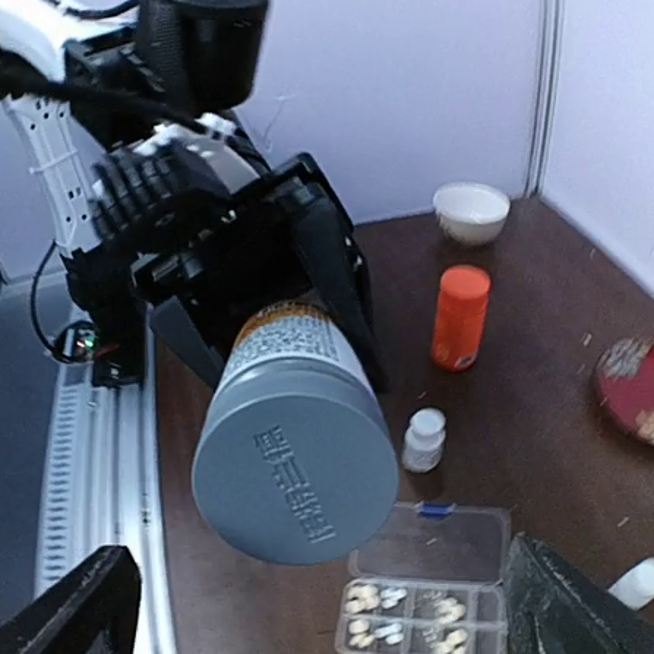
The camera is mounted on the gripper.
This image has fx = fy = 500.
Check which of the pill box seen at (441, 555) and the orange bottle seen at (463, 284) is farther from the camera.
orange bottle
